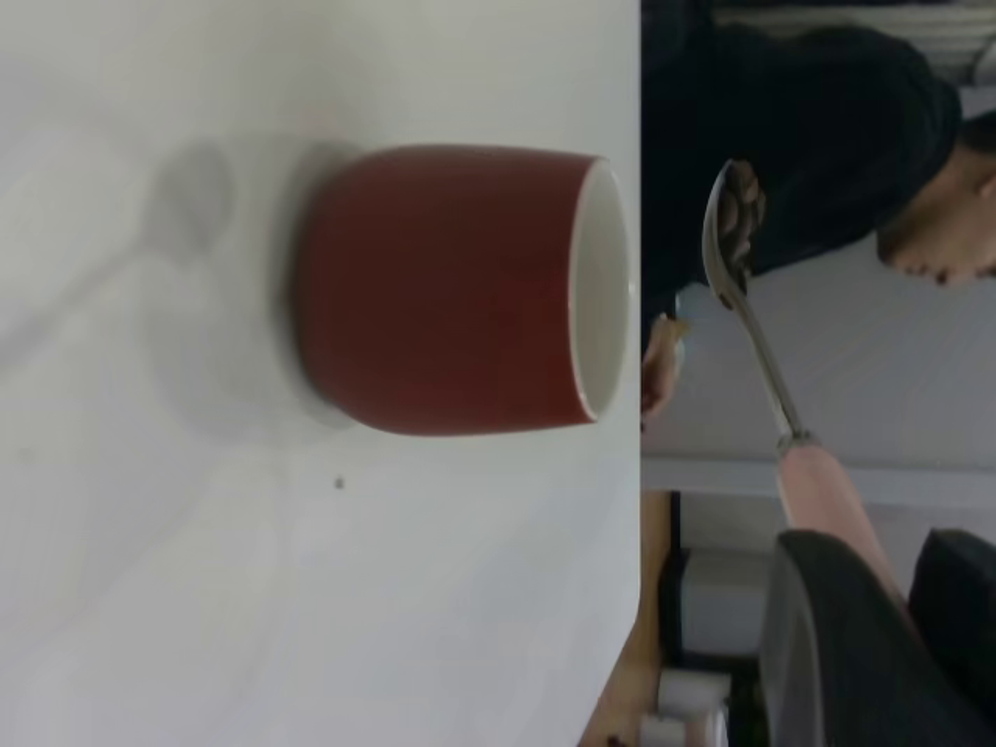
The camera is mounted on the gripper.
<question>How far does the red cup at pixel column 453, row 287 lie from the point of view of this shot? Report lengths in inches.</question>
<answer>10.4 inches.</answer>
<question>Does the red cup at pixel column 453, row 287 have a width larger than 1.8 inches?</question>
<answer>Yes.</answer>
